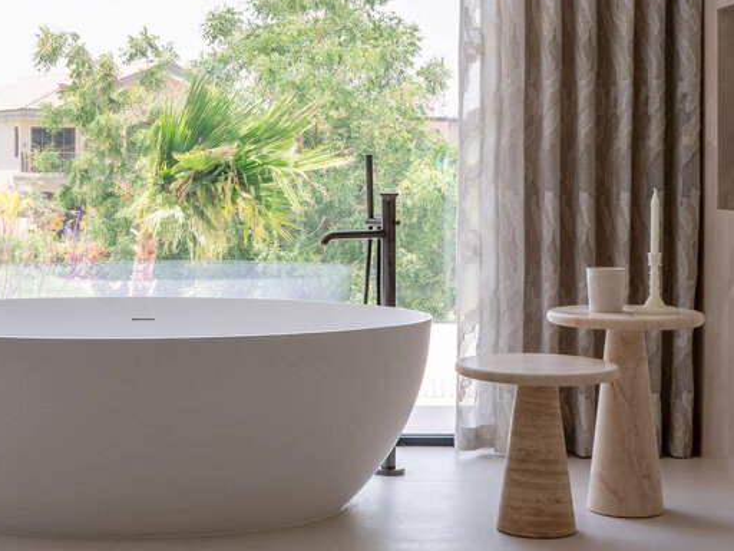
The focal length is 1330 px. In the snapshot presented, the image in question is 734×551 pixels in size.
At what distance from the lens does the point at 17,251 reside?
4994 millimetres

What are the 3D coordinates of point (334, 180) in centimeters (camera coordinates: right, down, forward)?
(-12, -36, 505)

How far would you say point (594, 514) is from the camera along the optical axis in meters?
4.06

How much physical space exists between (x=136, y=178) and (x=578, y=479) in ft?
6.40

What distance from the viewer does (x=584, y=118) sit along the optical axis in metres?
4.75

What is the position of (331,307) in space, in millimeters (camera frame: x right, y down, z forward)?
(-123, 110, 4563)

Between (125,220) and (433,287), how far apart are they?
1.20 metres

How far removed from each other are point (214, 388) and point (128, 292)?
5.48ft

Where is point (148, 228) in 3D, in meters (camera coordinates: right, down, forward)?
(-0.84, -0.18, 5.04)

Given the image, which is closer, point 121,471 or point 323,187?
point 121,471

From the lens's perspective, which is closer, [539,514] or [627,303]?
[539,514]

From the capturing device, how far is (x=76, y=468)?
3475 millimetres

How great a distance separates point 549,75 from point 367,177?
759 mm

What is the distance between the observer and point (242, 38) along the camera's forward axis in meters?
4.97

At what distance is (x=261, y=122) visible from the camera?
499 cm

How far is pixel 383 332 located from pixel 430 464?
1.16 metres

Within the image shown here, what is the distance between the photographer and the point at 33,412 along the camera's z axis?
11.2ft

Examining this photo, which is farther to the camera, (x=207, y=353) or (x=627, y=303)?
(x=627, y=303)

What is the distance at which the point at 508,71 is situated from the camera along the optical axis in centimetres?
473

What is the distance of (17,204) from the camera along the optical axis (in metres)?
4.97

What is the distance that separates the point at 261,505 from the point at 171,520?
0.25 meters
